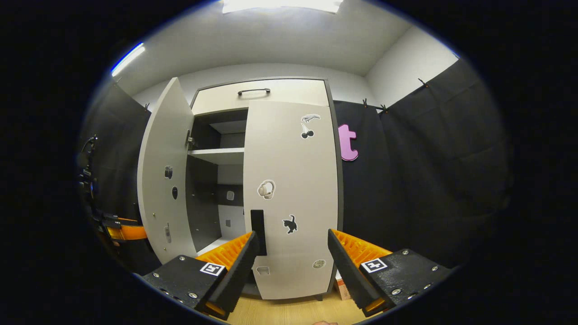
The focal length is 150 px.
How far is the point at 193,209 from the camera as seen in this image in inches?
17.19

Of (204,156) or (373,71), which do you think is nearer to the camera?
(204,156)

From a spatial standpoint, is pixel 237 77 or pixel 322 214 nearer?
pixel 322 214

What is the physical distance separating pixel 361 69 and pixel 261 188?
253.4 cm

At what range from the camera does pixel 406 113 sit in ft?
2.31

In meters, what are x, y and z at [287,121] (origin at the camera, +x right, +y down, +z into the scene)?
(-0.007, -0.147, 0.405)

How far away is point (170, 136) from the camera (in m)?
0.30

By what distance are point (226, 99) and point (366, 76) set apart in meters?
2.40

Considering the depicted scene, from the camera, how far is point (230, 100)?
0.44m

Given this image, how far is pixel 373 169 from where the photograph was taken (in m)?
0.86

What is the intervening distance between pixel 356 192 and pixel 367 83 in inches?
80.35

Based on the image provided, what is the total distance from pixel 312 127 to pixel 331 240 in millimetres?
355

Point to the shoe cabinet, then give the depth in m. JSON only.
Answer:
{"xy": [259, 92], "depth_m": 0.444}

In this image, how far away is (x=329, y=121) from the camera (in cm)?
41.3

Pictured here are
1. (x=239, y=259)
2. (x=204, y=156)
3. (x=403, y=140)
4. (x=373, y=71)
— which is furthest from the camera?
(x=373, y=71)

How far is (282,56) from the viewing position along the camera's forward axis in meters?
1.55

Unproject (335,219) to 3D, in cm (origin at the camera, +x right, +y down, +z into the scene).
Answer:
(12.6, 16.7, 36.2)

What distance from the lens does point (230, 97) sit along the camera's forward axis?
0.44 m
